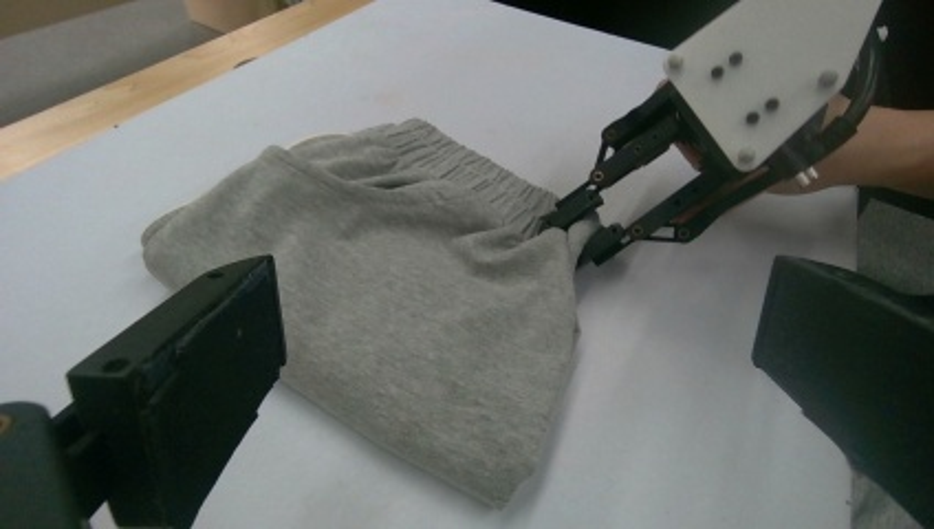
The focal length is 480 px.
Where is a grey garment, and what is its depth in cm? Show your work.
Pixel: (426, 281)
Edge pixels: (223, 181), (567, 378)
Span in the image = √((567 - 223)² + (378 - 181)²) = 396 px
Actual span ≈ 20.7 cm
Depth = focal length × actual span / span in the image = 480 × 20.7 / 396 = 25.1 cm
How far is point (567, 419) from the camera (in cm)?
22.5
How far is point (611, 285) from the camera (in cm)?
28.1
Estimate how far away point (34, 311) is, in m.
0.25
